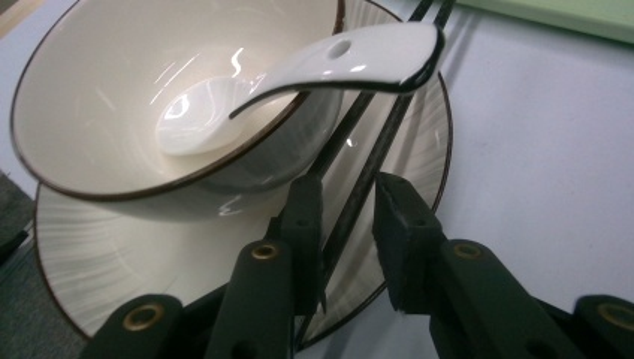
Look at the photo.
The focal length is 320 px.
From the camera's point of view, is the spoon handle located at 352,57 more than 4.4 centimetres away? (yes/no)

yes

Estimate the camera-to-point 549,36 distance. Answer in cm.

approx. 16.0 centimetres

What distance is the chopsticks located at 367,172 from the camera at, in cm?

approx. 13.3 centimetres

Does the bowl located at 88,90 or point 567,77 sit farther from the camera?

point 567,77

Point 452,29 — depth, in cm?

approx. 17.4 centimetres

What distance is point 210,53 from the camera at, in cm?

approx. 14.4 centimetres

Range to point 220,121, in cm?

approx. 13.4 centimetres

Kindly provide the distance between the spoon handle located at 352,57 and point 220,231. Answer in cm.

approx. 10.4 centimetres

